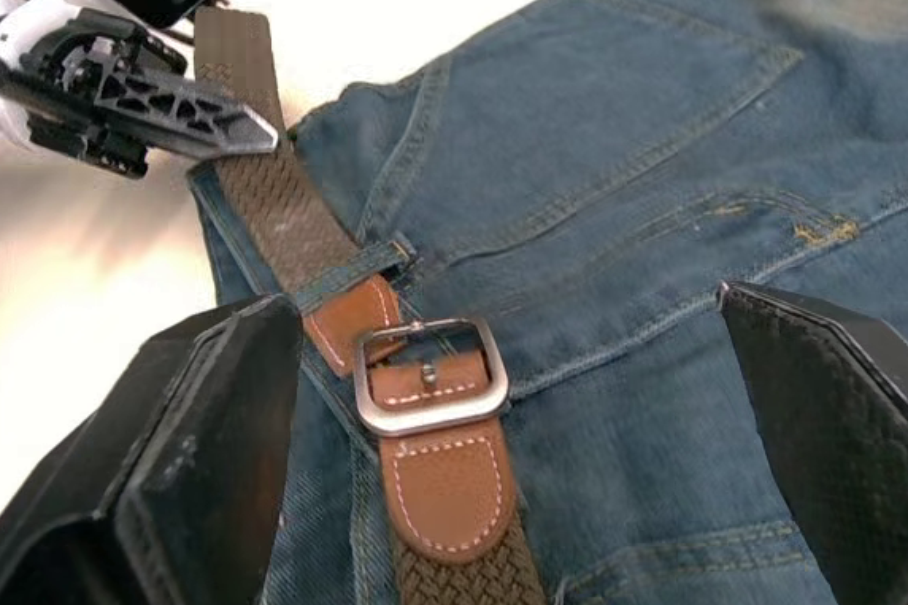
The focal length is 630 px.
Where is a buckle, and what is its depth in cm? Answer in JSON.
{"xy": [451, 413], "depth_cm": 15.9}
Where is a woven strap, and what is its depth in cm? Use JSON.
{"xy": [448, 601], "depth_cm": 13.6}
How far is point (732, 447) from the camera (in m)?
0.17
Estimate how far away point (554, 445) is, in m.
0.18
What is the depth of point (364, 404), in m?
0.16
